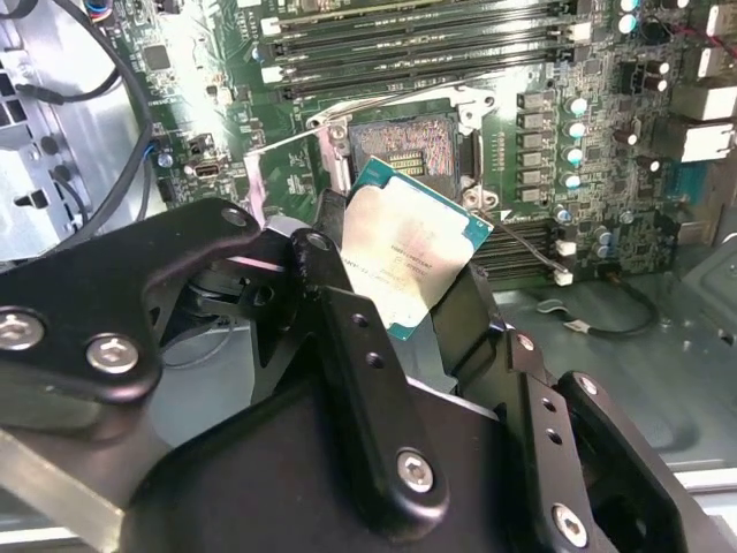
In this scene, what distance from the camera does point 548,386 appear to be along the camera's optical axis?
108 millimetres

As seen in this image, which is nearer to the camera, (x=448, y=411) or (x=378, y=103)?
(x=448, y=411)

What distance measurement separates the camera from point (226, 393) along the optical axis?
24.8cm

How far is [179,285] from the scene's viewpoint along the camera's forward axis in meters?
0.087

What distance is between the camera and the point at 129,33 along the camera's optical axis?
22.8cm

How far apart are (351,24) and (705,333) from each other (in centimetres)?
23.3

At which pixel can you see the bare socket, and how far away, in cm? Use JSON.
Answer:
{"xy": [403, 144], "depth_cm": 25.2}

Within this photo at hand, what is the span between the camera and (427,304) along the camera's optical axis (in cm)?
15.4

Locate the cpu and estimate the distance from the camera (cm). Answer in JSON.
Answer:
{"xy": [409, 245], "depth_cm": 14.3}

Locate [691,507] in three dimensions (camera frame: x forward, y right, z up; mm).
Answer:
(86, 62, -45)

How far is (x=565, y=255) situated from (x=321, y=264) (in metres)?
0.205

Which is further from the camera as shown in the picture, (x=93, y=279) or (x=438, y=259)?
(x=438, y=259)

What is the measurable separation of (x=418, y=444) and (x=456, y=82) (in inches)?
8.51

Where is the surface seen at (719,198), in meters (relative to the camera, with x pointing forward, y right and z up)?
(0.241, 0.188, 0.040)

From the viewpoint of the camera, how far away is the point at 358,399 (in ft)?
0.227

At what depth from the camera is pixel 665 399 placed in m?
0.207

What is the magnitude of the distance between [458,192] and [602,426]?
18.3 cm

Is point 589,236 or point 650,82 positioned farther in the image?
point 589,236

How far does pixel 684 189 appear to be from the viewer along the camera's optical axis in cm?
25.9
